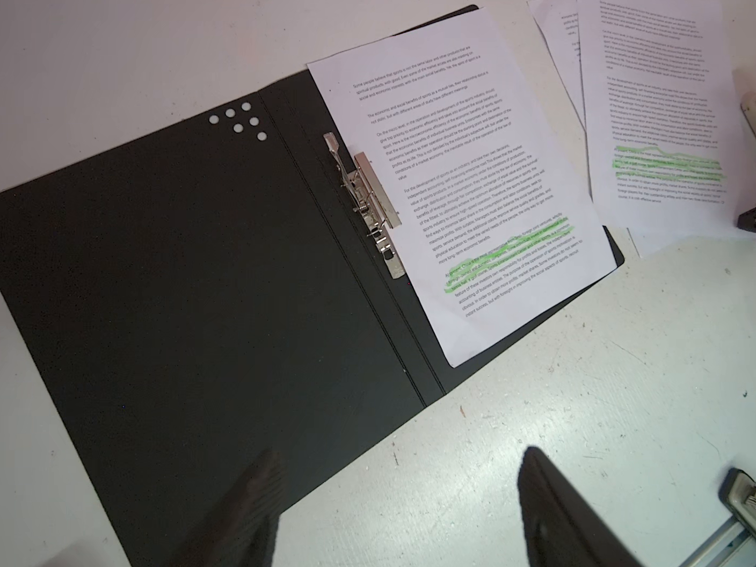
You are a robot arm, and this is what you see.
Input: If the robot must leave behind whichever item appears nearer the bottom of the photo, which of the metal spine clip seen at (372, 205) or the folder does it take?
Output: the metal spine clip
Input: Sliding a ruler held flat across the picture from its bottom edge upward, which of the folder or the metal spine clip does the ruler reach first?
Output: the folder
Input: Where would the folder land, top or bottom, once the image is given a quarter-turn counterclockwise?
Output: bottom
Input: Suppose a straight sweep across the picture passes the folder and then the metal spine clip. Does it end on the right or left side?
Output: right
